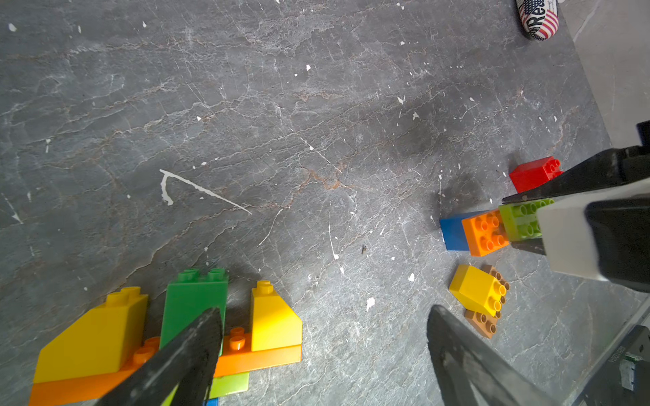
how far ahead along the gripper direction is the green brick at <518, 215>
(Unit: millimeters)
100mm from the fingertips.
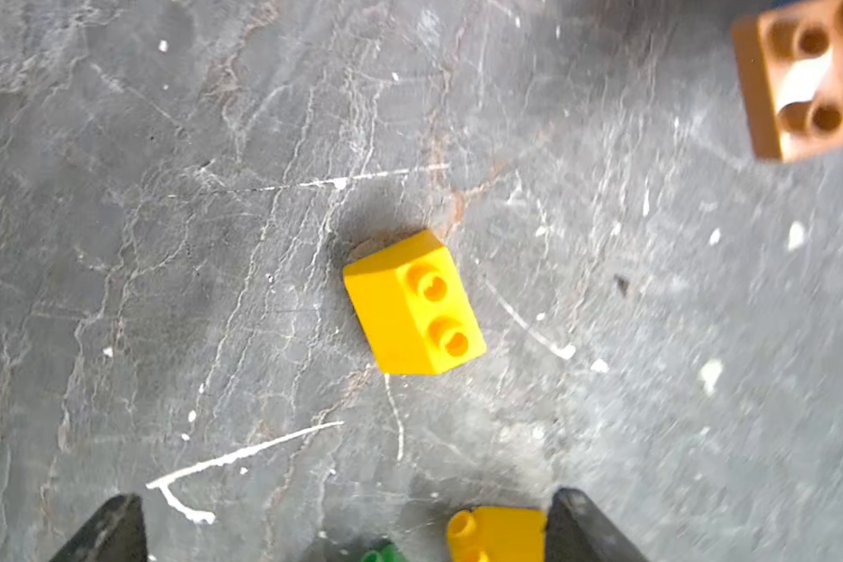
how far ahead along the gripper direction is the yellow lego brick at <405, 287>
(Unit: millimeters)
74mm from the fingertips.
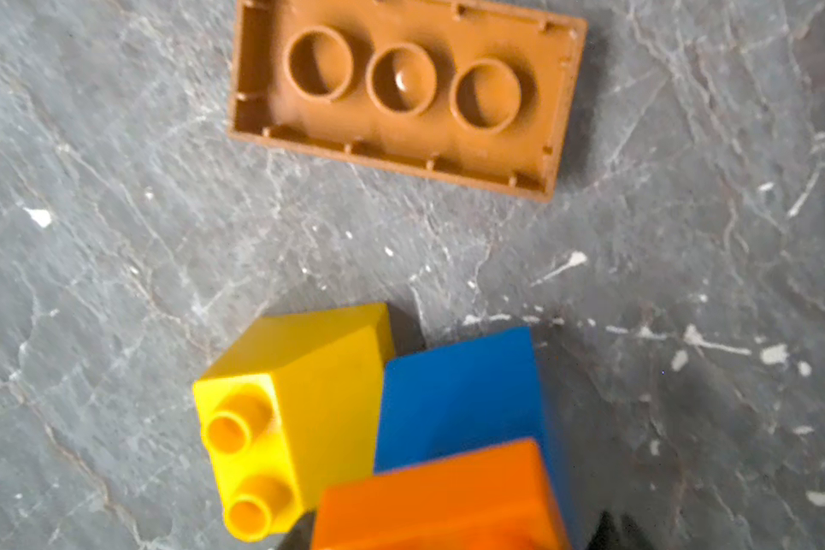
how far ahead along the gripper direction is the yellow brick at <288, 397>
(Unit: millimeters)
20mm from the fingertips.
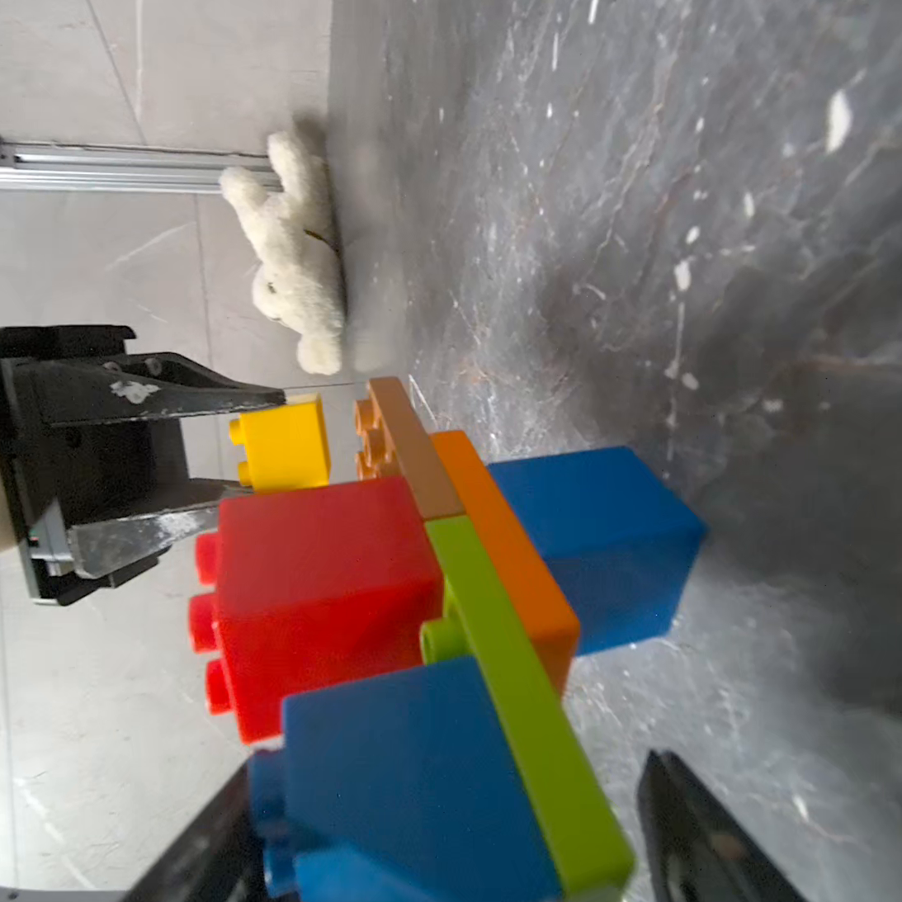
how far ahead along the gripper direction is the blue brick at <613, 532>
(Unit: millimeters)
34mm from the fingertips.
